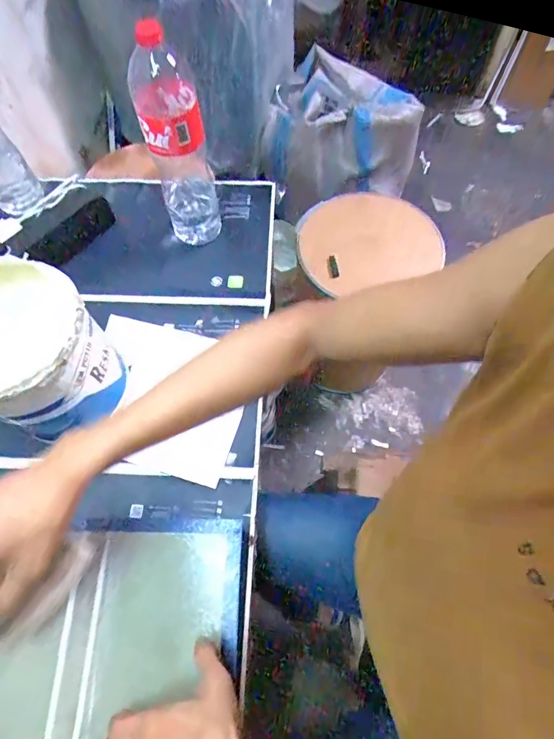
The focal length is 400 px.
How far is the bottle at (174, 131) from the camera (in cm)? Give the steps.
Edges: (142, 18), (206, 244)
Physical size ≈ 34.2 cm
Size in the image = √((206 - 142)² + (244 - 18)²) = 235 px
Depth = focal length × physical size / size in the image = 400 × 34.2 / 235 = 58.2 cm
